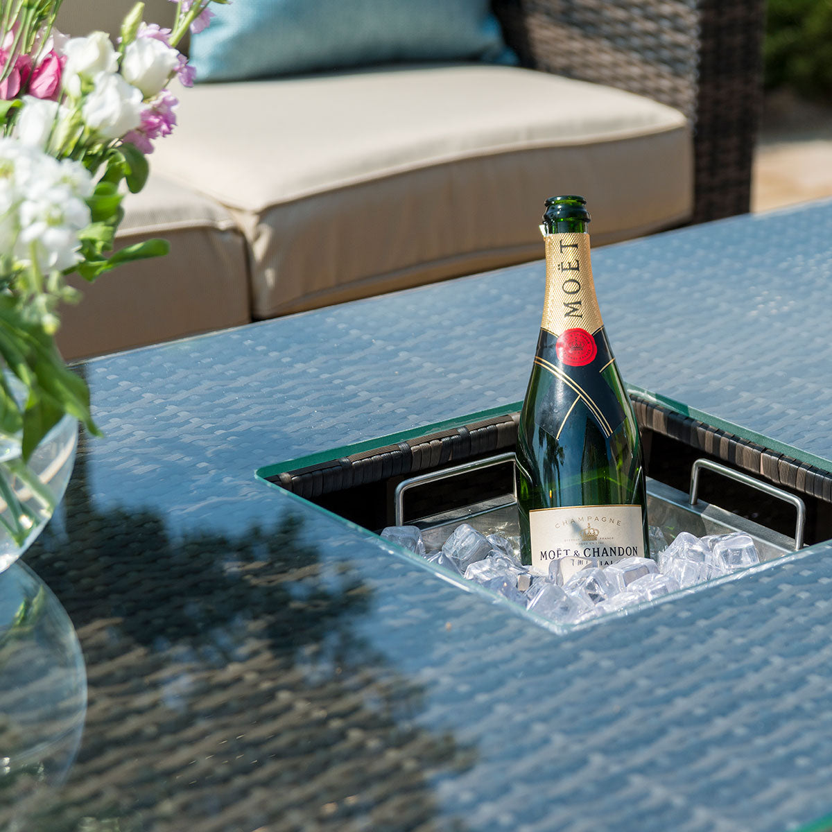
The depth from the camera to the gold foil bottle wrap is 1.28 meters.
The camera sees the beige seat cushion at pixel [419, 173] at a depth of 2.28 meters.
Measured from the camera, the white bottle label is 1.27 meters away.
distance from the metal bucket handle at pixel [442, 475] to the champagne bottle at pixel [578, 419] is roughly 0.11 meters
